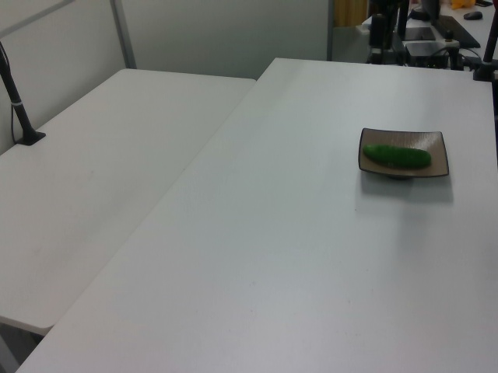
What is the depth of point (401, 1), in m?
0.913
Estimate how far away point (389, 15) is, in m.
0.936
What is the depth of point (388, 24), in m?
0.936
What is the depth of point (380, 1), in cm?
91.2
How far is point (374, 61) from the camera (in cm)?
96.1
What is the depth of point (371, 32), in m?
0.917
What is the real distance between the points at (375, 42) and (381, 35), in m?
0.018
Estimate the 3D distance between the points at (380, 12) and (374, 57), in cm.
8.7
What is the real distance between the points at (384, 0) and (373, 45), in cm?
8.4
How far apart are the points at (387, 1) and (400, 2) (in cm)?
2.7
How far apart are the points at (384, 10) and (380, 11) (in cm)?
0.6
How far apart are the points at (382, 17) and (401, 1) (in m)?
0.056
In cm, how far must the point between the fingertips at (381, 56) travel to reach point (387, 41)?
4.7
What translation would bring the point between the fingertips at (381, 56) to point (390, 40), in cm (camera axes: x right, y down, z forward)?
2.3, -4.0, 1.6
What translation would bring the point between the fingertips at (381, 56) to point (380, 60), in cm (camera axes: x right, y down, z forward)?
-1.4, 2.0, -4.5
